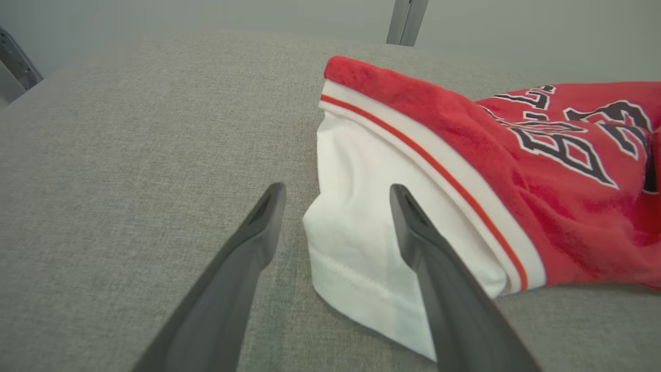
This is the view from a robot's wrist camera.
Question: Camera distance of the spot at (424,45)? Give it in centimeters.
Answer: It's 63.1 centimeters away.

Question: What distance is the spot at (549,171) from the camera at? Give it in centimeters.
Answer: It's about 13.8 centimeters away.

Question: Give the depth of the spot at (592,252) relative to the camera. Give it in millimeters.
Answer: Depth: 111 millimeters.

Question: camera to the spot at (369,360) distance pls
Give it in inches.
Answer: 4.3 inches from the camera.

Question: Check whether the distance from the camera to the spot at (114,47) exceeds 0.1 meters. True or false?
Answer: true

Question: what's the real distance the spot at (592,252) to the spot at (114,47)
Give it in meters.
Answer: About 0.444 meters apart.

